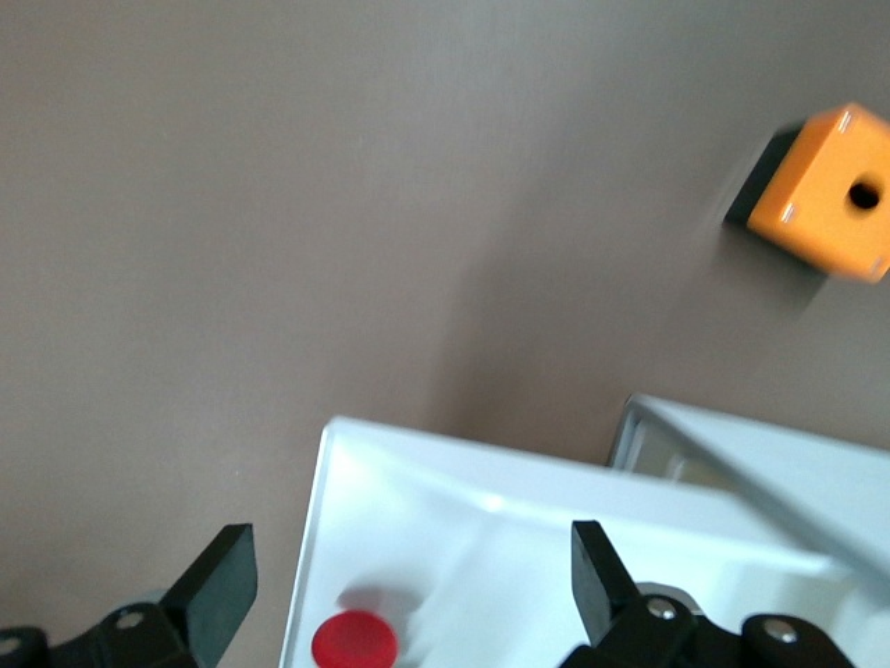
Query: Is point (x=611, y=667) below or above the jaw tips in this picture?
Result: below
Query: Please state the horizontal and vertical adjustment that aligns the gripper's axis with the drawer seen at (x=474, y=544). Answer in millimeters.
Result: right: 24, down: 47
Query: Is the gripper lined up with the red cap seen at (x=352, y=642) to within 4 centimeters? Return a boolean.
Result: false
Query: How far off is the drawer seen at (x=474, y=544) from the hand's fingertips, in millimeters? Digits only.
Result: 96
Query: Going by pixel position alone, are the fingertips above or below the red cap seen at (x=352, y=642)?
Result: above
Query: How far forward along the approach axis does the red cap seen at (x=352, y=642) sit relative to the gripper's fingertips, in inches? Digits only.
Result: 2.6
